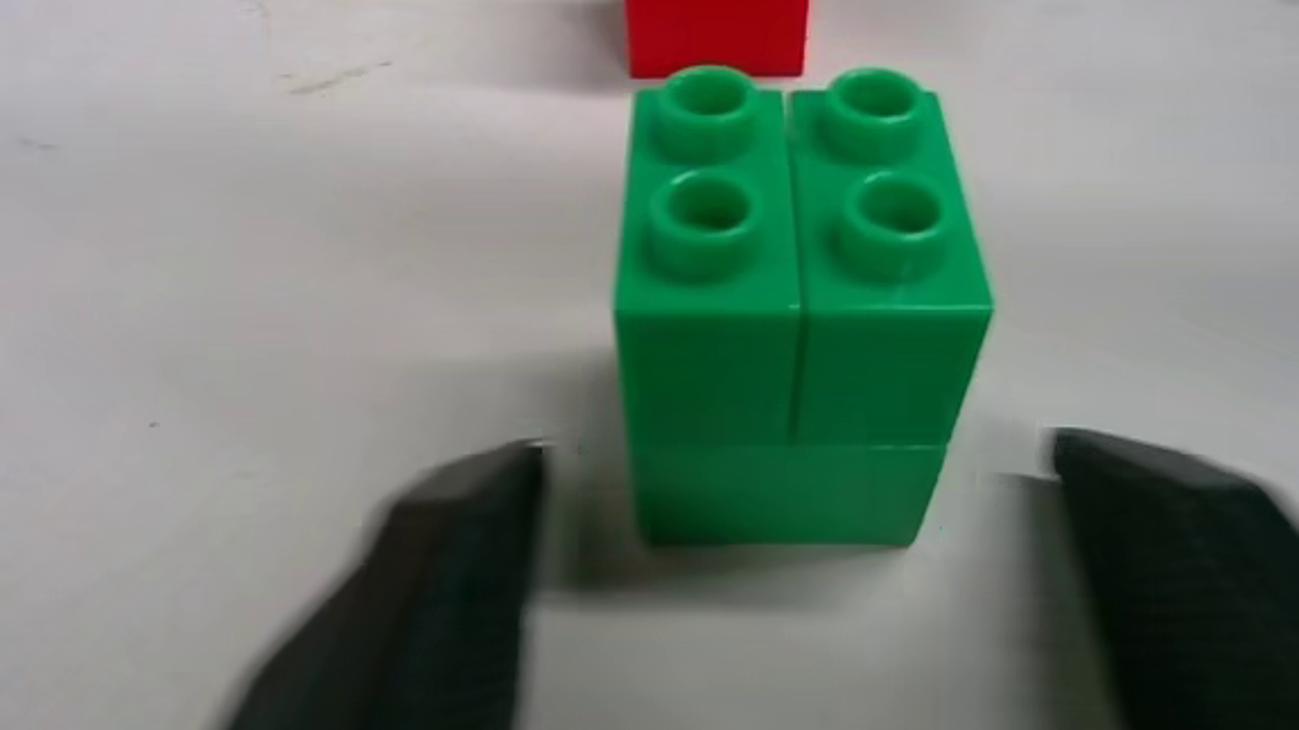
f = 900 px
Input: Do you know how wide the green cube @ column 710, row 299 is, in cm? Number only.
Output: 1.5
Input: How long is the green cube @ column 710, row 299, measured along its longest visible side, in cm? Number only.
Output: 3.8
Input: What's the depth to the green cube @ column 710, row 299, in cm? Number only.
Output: 7.4
